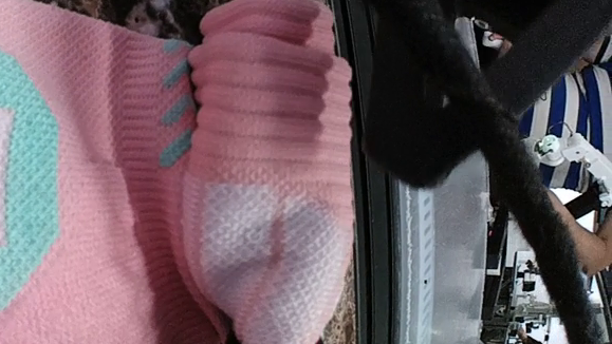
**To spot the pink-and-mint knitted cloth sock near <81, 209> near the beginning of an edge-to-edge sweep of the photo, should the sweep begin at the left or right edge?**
Left

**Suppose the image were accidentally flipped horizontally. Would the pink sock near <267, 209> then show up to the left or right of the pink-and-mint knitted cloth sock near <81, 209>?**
Left

